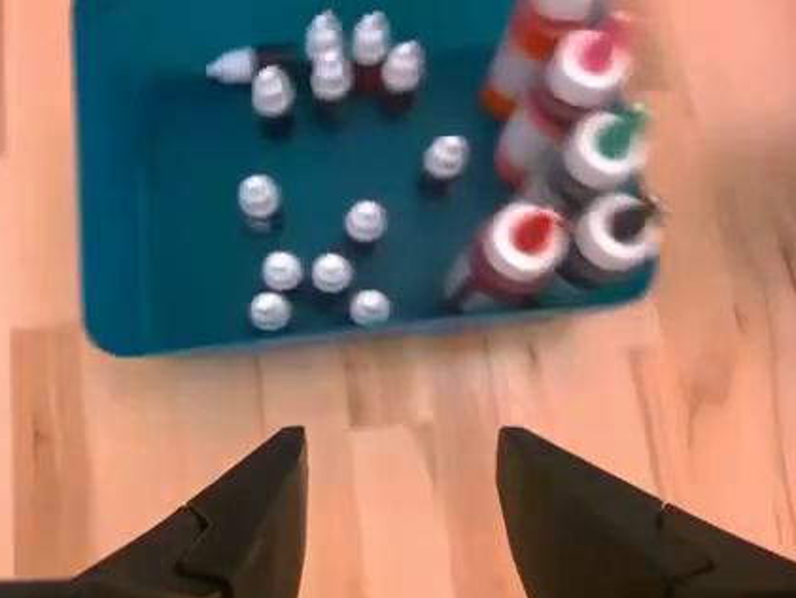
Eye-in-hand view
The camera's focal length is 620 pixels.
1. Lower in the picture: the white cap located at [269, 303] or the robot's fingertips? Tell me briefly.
In the picture, the robot's fingertips appear lower than the white cap located at [269, 303].
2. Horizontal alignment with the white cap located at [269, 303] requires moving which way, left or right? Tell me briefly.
Looks like left.
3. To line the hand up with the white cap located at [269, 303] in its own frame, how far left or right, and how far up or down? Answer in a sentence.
The gripper should go 49 mm to the left and 36 mm down.
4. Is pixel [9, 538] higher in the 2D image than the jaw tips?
No.
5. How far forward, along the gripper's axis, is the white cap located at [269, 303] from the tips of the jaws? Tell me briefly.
Estimated 205 mm.
